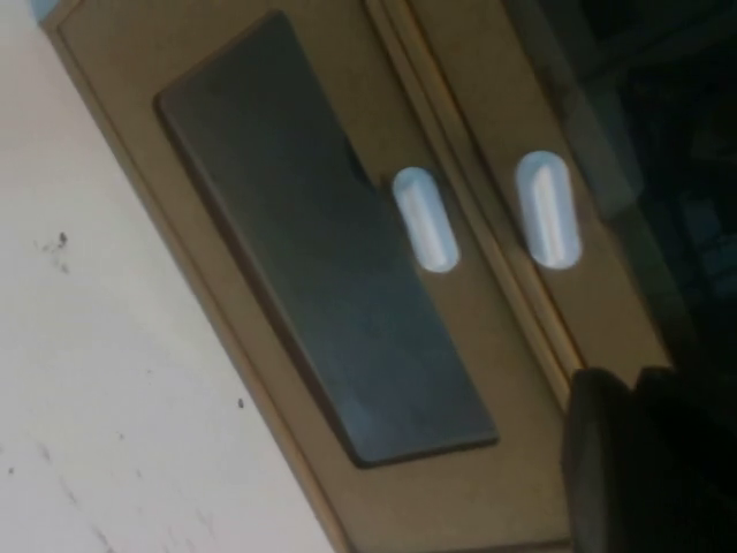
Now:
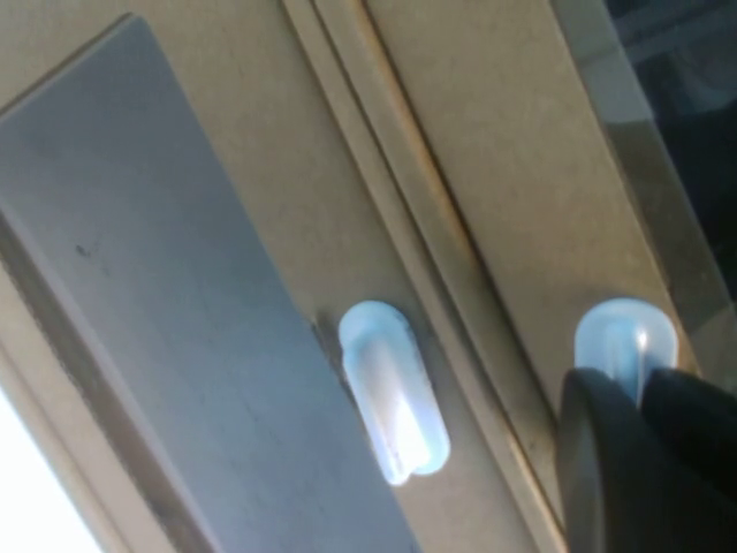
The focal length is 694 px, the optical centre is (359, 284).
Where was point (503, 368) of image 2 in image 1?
[486, 196]
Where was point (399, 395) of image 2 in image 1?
[428, 218]
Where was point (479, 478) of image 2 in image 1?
[476, 271]
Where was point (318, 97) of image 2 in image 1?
[382, 48]
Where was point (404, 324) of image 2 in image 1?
[431, 178]
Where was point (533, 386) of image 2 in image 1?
[503, 205]
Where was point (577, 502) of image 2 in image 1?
on the gripper
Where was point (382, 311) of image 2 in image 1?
[418, 170]
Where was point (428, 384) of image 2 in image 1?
[445, 214]
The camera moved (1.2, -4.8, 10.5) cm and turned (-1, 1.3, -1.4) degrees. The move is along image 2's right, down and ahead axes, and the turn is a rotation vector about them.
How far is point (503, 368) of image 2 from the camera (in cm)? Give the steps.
Same point in image 1: (486, 196)
Lens distortion: small
Corrected for the turn = (486, 196) rotated by (1, -1.3, 1.4) degrees = (472, 187)
Parallax in y = 187 - 368 = -181 px
Pixels from centre = 187 - 284 = -97 px
Depth = (focal length · move down - pixels from centre · move ahead) / parallax = (694 · (-4.8) - (-97) · 10.5) / (-181) = (-3331.2 - (-1018.5)) / (-181) = -2312.7 / (-181) = 12.8 cm
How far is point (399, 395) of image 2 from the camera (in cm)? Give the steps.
Same point in image 1: (428, 218)
Lens distortion: small
Corrected for the turn = (428, 218) rotated by (1, -1.3, 1.4) degrees = (414, 207)
Parallax in y = 207 - 395 = -188 px
Pixels from centre = 207 - 284 = -77 px
Depth = (focal length · move down - pixels from centre · move ahead) / parallax = (694 · (-4.8) - (-77) · 10.5) / (-188) = (-3331.2 - (-808.5)) / (-188) = -2522.7 / (-188) = 13.4 cm
